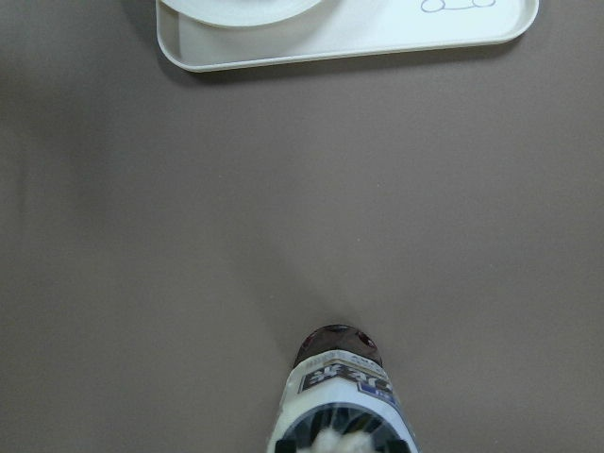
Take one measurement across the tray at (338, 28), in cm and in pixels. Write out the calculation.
Physical size ≈ 29.3 cm
Edges: (158, 35), (516, 35)
Size in the image = 516 - 158 = 358 px
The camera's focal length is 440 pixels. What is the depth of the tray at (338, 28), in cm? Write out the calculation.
Distance from the camera = focal length · physical size / size in the image = 440 · 29.3 / 358 = 36.0 cm
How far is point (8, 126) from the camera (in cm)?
37.6
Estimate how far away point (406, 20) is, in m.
0.359
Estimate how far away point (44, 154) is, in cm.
37.1
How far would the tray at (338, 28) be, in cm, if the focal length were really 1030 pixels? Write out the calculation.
Distance from the camera = focal length · physical size / size in the image = 1030 · 29.3 / 358 = 84.3 cm
